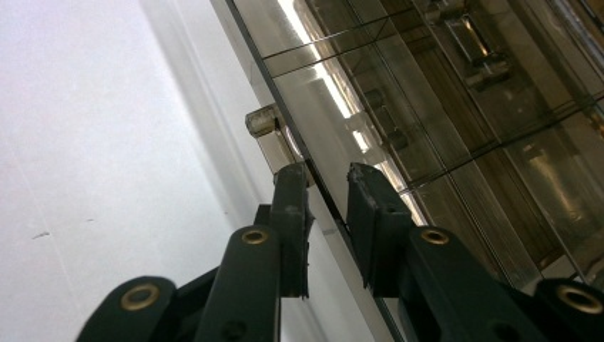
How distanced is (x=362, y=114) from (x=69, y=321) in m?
0.17

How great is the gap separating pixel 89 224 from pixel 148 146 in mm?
45

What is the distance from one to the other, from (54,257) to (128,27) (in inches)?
4.87

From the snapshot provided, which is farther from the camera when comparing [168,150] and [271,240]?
[168,150]

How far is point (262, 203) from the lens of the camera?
0.16m

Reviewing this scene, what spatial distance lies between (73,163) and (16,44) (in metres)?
0.07

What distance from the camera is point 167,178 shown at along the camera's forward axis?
0.505ft

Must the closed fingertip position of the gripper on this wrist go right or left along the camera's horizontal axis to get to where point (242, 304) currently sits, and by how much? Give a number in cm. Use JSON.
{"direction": "left", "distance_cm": 1.9}

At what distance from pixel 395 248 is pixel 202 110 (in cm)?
13.0

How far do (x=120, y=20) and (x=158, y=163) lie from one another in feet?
0.28

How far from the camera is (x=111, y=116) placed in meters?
0.16

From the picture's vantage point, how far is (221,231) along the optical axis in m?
0.15

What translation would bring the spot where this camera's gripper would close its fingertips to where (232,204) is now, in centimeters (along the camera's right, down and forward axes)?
(-4.3, 1.1, 4.5)

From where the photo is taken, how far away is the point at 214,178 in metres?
0.16

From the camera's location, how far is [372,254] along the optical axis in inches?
3.06

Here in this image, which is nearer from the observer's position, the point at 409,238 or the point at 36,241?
the point at 409,238

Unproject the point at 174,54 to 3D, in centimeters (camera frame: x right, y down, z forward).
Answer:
(-7.1, -6.5, 17.2)

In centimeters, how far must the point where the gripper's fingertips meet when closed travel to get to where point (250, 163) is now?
6.4

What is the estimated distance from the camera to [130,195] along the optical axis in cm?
14.8

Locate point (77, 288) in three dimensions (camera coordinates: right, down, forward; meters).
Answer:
(-0.097, 0.051, 0.134)

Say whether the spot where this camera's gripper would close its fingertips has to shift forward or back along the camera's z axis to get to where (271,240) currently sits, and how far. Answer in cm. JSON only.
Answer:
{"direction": "back", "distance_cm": 4.3}

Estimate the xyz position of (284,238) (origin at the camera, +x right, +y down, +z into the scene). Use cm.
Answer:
(-0.4, 1.6, 7.5)

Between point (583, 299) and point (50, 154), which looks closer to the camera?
point (583, 299)

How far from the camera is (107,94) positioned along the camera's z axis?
0.16m

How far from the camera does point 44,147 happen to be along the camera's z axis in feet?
0.48
